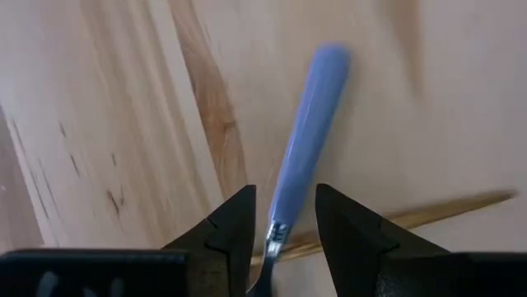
**Question:** What's the left-right separation from the fingertips to the lavender handle at column 330, row 62 (centimetres)? No need to be exact. Just the number. Positive means right.
**Answer:** 2

**Question:** In the gripper's frame of reference, is the lavender handle at column 330, row 62 up or down from the jaws' axis, and how much (centimetres)? No need to be exact. Just the number. Use signs: + is down.
**Answer:** -5

**Question:** Does the TCP fall short of the lavender handle at column 330, row 62 after 1 centimeter along its heading?
**Answer:** yep

